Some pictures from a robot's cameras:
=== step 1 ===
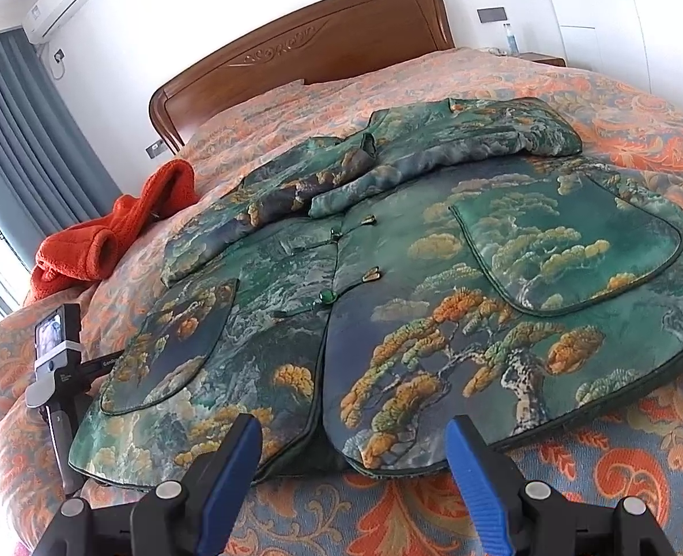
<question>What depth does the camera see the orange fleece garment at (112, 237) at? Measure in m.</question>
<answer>0.726 m</answer>
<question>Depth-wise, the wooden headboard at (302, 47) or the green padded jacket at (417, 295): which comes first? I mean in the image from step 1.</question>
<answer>the green padded jacket</answer>
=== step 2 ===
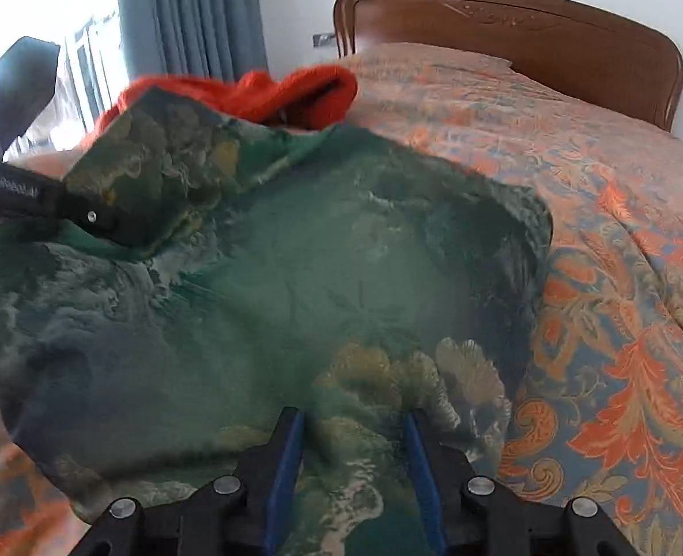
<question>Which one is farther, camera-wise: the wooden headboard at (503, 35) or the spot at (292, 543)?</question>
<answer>the wooden headboard at (503, 35)</answer>
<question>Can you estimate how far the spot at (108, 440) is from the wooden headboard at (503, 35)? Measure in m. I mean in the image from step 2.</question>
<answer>1.855 m</answer>
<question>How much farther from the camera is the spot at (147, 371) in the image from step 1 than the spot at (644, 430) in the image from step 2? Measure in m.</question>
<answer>0.137 m</answer>
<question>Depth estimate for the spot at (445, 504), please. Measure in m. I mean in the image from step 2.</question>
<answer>0.066 m</answer>
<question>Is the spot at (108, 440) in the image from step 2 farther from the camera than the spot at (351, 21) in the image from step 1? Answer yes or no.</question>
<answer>no</answer>
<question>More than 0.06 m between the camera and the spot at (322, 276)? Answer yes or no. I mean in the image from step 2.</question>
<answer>yes</answer>
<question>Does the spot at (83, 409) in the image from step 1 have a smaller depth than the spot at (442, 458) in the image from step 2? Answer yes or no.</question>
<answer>no</answer>
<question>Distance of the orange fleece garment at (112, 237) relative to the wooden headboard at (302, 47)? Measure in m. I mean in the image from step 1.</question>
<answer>1.520 m</answer>
